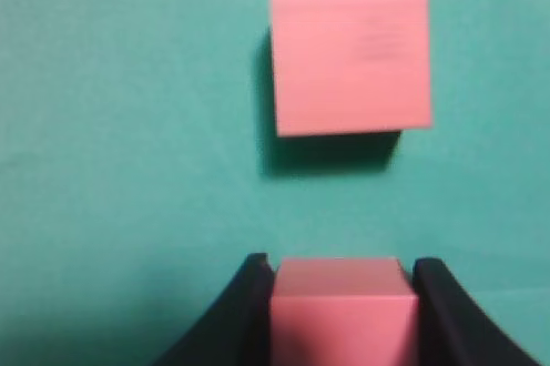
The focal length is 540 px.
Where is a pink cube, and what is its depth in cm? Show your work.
Pixel: (349, 39)
Opposite edges: (273, 59), (428, 53)
Apparent span = sqrt((428 - 273)**2 + (59 - 53)**2) = 155 px
Physical span ~ 2.9 cm
Distance from the camera = focal length * physical span / apparent span = 540 * 2.9 / 155 = 10.1 cm
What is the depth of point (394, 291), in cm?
10.6
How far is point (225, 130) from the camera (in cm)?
13.4
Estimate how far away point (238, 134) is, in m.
0.13
